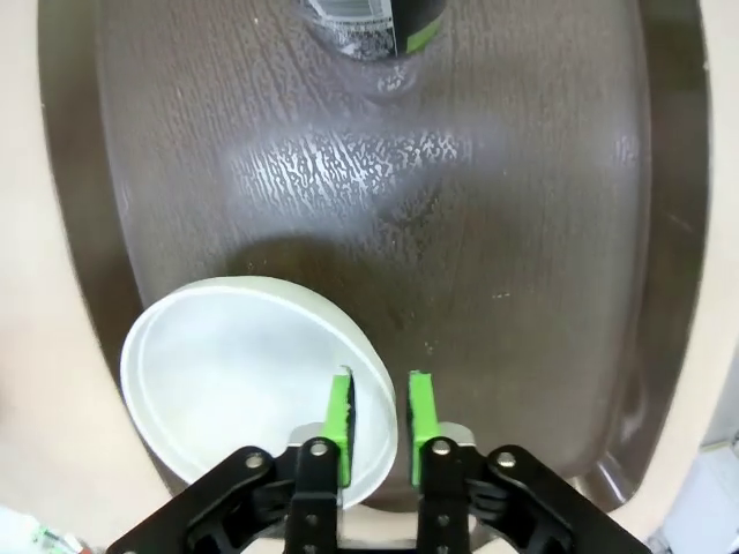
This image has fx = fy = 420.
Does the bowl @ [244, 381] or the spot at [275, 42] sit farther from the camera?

The bowl @ [244, 381]

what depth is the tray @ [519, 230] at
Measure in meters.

0.169 m

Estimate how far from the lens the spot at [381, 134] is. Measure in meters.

0.157 m

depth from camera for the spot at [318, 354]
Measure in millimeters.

163 mm

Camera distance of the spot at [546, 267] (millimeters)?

174 mm

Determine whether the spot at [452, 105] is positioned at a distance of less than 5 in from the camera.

No

